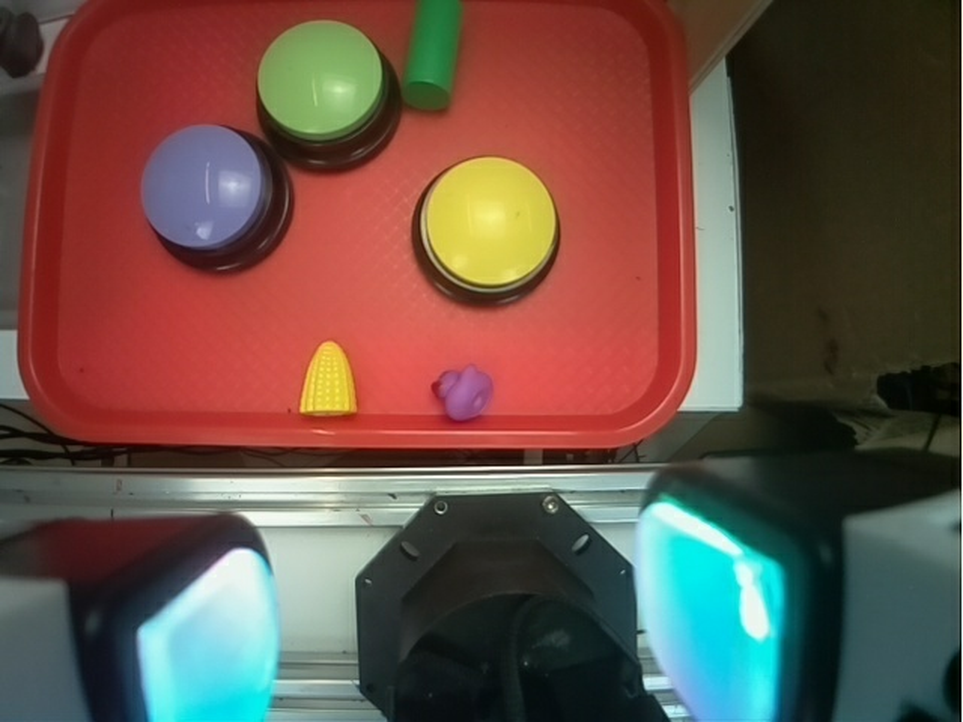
> For the log: distance between the green cylinder at x=432, y=53 and the shallow red textured plastic tray at x=632, y=194? Write numbers in words.
fifteen centimetres
> Confirm or deny: the small yellow plastic corn toy at x=327, y=379 is wider than 4 centimetres.
no
> How much is the distance from the green-domed button at x=321, y=84 to the small yellow plastic corn toy at x=327, y=379? Write numbers in words.
sixteen centimetres
> What is the longest measurement of the small yellow plastic corn toy at x=327, y=379? Write numbers in words.
four centimetres
